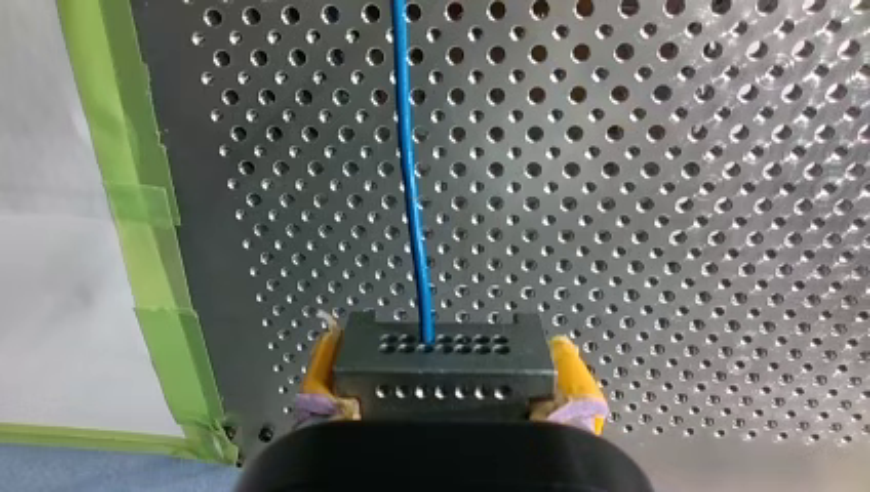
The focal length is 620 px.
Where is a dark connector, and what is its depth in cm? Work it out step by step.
Location: (440, 355)
Opposite edges: (333, 365), (551, 368)
Size in pixels = √((551 − 333)² + (368 − 365)²) = 218 px
Physical size ≈ 4.0 cm
Depth = focal length × physical size ÷ size in pixels = 620 × 4.0 ÷ 218 = 11.4 cm
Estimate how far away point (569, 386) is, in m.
0.118
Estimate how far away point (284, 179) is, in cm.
35.0
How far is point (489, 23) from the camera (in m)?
0.294
